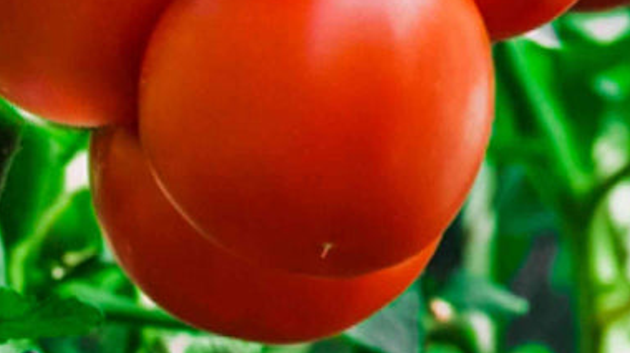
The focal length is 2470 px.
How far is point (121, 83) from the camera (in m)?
0.500
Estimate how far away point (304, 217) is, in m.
0.469
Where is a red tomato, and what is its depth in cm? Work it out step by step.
Pixel: (319, 106)
Endpoints: (140, 135), (491, 77)
Size in the image = √((491 - 140)² + (135 - 77)²) = 356 px
True size ≈ 6.8 cm
Distance from the camera = focal length × true size / size in the image = 2470 × 6.8 / 356 = 47.2 cm
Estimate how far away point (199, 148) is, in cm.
47.1
